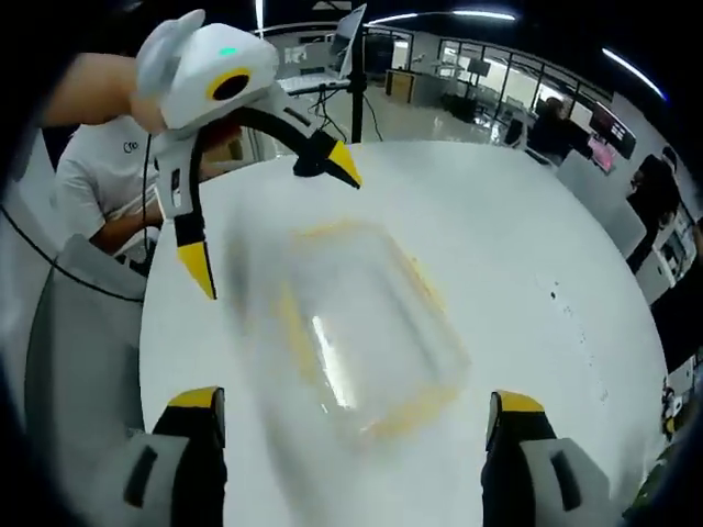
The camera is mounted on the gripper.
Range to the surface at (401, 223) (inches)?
~13.0 in
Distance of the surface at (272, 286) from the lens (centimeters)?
~26.5 cm
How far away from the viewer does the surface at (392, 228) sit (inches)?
~12.7 in
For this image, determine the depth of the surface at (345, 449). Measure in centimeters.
~16.9 cm
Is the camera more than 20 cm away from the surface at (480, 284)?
yes
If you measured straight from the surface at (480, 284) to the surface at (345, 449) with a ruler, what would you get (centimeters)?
~25.0 cm
